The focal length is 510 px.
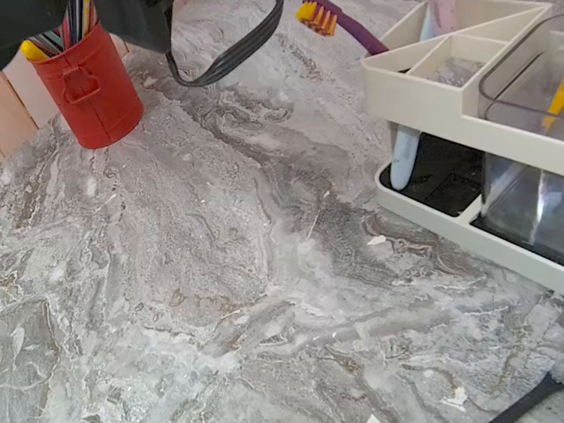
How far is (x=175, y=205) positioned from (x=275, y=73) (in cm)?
19.6

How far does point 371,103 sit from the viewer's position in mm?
350

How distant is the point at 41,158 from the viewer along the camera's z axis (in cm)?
60.4

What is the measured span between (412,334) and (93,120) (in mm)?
405

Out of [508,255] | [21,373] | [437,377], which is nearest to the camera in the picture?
[437,377]

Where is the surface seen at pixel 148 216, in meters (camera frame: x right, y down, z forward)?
(-0.133, 0.004, 0.479)

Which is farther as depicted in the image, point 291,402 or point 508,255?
point 508,255

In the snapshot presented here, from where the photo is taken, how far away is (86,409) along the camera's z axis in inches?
13.81

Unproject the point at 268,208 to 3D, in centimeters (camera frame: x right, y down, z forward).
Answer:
(-1.6, -0.2, 44.7)

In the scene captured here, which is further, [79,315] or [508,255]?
[79,315]

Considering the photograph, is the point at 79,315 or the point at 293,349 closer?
the point at 293,349

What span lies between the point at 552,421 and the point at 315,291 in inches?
5.89

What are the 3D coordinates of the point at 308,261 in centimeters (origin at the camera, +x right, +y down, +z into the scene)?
(1.6, 3.7, 39.9)

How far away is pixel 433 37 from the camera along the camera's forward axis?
36.1 centimetres

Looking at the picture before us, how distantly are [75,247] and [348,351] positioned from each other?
28.5 cm

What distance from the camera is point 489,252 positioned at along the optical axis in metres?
0.362

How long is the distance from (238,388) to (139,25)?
241mm

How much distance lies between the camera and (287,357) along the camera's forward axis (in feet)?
1.139

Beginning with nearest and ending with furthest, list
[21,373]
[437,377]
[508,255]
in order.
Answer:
[437,377] → [508,255] → [21,373]

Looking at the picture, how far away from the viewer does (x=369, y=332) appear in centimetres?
34.8

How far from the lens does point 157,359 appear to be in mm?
368

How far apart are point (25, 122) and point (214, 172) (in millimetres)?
377

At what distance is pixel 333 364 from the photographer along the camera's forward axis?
338 mm
